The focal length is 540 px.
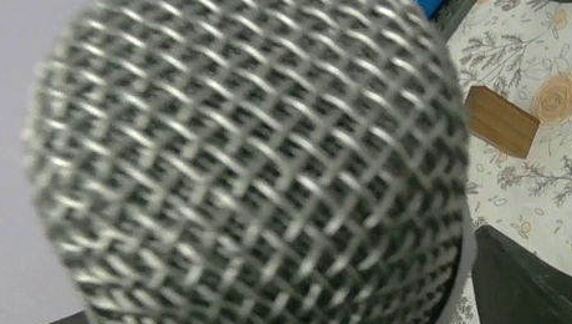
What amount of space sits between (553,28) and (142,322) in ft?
1.31

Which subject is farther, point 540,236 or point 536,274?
point 540,236

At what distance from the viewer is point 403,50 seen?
6.2 cm

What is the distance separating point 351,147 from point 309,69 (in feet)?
0.03

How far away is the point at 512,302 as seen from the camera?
0.10 m

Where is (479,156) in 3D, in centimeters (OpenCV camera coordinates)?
(15.1, -0.5, 40.2)

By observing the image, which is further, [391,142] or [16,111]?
[16,111]

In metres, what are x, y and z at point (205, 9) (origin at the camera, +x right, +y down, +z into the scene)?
(-0.009, -0.017, 0.063)

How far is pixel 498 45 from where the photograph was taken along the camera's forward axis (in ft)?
1.41

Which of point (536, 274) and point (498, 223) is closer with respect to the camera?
point (536, 274)

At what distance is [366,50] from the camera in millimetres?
62

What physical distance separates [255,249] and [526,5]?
0.43 meters

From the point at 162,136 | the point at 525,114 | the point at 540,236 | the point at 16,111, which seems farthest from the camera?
the point at 16,111

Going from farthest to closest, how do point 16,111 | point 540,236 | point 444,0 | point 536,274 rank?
point 16,111 > point 444,0 > point 540,236 > point 536,274

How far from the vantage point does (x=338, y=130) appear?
0.06 meters

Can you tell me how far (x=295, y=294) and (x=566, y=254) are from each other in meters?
0.30

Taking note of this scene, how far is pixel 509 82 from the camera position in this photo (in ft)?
1.32

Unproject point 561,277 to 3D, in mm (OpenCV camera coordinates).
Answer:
(53, 22, 97)

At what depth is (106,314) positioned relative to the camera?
0.07 metres

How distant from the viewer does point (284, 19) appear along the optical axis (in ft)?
0.20

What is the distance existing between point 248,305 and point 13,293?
59.6 centimetres

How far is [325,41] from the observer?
6.2 cm

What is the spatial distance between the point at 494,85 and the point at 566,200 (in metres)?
0.13
